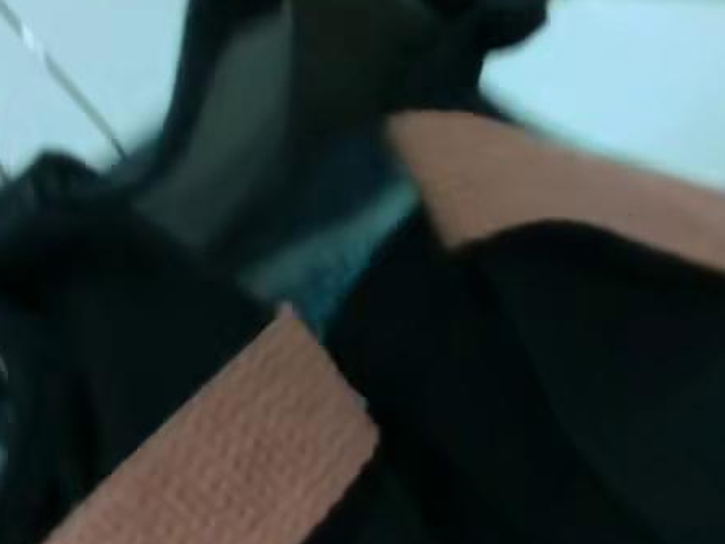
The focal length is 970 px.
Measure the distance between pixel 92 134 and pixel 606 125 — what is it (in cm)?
40.3

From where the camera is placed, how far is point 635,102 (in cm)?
65.0

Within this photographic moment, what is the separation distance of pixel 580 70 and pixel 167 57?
0.326 meters

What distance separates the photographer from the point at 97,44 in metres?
0.779

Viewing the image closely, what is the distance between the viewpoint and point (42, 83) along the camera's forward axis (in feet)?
2.540

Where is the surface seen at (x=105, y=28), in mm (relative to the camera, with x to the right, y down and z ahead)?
(-196, -187, 779)

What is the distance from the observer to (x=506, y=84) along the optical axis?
2.642 ft

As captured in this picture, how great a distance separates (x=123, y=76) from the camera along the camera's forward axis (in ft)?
2.598

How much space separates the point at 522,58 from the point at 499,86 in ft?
0.134

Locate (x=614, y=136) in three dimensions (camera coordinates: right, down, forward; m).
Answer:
(0.163, -0.088, 0.628)

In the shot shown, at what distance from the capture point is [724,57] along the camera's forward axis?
0.633 m

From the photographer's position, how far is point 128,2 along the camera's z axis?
0.779 meters

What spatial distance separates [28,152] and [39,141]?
0.48 inches

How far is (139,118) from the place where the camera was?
804 mm

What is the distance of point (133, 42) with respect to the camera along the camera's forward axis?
787 millimetres

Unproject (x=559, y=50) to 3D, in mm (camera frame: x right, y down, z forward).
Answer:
(162, -182, 800)

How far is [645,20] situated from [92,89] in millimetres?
433

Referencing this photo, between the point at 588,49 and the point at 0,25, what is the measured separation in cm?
44.5
